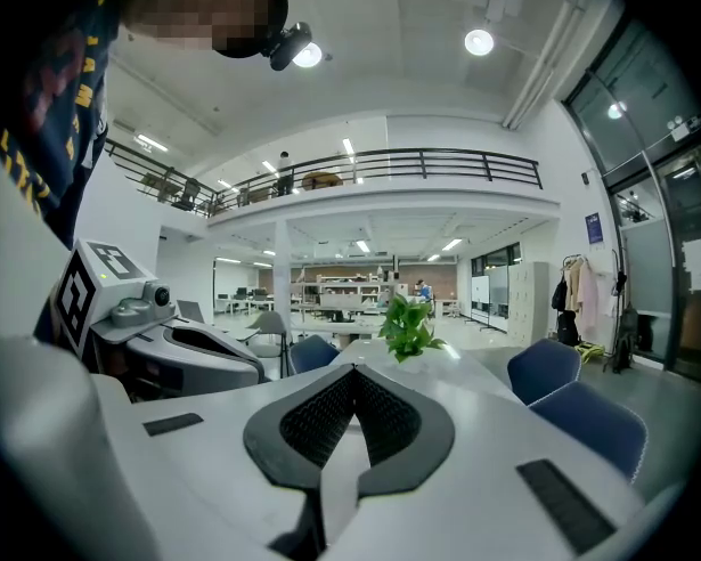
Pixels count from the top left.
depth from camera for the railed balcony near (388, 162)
2.89 m.
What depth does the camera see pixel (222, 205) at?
3.83 m.
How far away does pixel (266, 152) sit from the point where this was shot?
4.82 m.
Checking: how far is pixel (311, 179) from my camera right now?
3.34 m.
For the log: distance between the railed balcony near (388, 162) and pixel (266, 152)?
4.66 m.
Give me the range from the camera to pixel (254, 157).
5.00 m.
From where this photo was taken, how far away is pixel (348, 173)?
3.19 m.
